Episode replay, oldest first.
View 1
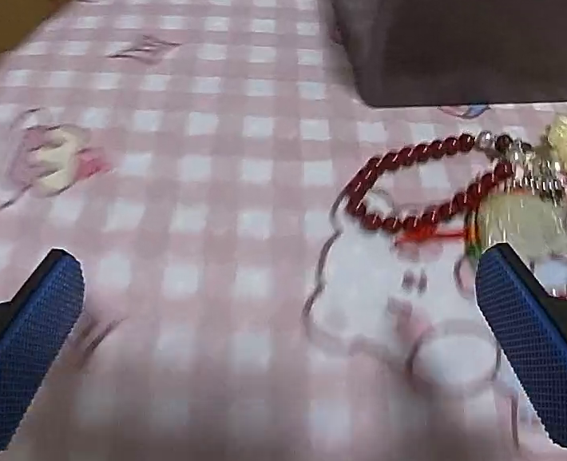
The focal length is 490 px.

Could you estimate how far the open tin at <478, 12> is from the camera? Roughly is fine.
17 cm.
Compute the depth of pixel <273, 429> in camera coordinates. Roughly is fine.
14 cm.
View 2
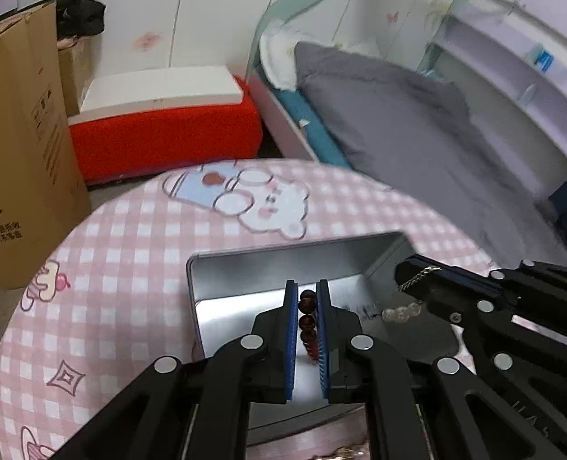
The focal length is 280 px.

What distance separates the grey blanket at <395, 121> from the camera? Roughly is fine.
89 cm.
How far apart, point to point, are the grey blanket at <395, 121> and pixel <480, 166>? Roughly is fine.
41 cm.
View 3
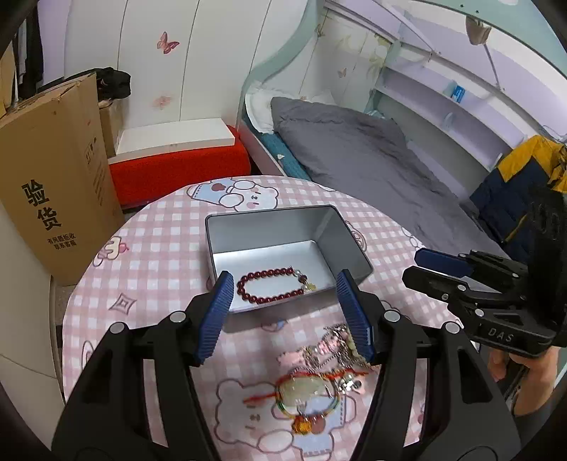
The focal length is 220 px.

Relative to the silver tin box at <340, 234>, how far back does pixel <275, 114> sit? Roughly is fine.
87 cm.
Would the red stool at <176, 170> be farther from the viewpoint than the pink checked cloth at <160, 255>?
Yes.
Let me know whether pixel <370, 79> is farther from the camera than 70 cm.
Yes.
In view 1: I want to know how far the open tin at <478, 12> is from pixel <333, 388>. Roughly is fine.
15 cm.
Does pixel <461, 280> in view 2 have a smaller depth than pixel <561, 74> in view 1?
Yes.
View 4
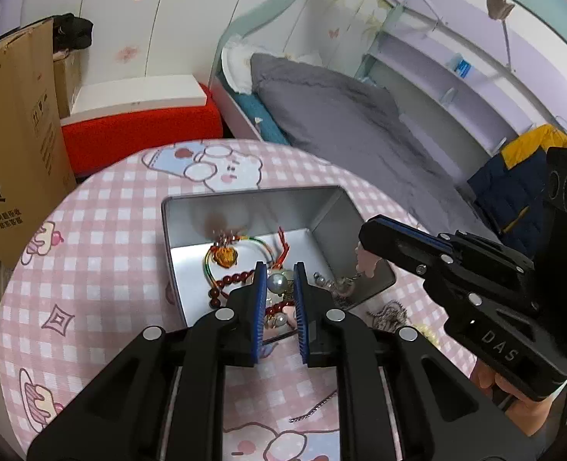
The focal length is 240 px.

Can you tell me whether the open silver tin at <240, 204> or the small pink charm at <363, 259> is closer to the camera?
The small pink charm.
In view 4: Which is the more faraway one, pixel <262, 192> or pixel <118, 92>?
Pixel <118, 92>.
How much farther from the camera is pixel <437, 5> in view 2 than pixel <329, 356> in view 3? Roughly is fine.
88 cm.
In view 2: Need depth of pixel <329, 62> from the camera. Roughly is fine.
96 cm.
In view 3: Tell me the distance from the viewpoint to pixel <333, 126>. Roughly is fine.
117 cm.
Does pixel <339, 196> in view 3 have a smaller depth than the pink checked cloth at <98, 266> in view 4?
No.
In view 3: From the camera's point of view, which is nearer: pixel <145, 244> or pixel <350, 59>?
Pixel <145, 244>.
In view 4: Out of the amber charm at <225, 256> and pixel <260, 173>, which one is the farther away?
Pixel <260, 173>.
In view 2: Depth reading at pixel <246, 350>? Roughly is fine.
8 cm.
